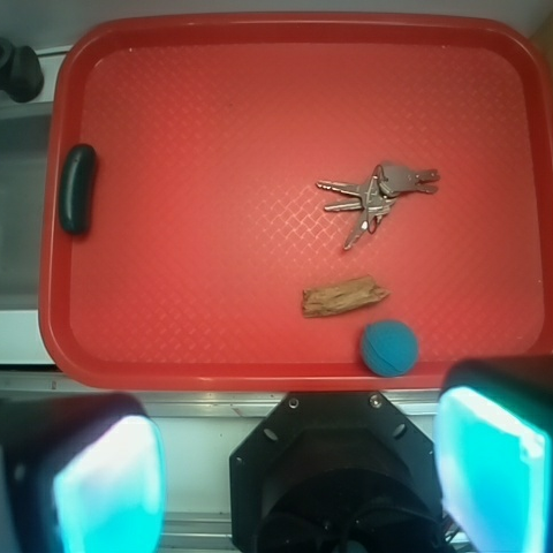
**What's the distance from my viewpoint to the silver keys (inches)? No need to be exact. Say it as you would aloud.**
Twelve inches

**What's the distance from my viewpoint to the red tray (inches)? No need to be exact. Say it as you would aloud.**
Twelve inches

**What's the distance from my viewpoint to the brown wood chip (inches)? No need to be exact. Say it as you would aloud.**
Eleven inches

**What's the distance from my viewpoint to the blue ball (inches)? No need to be exact. Say it as you would aloud.**
Ten inches

**Is the width of the blue ball above 2.2 inches? (Y/N)**
N

**Any idea how wide the brown wood chip is (inches)? No need to be exact. Say it as you would aloud.**
One inch

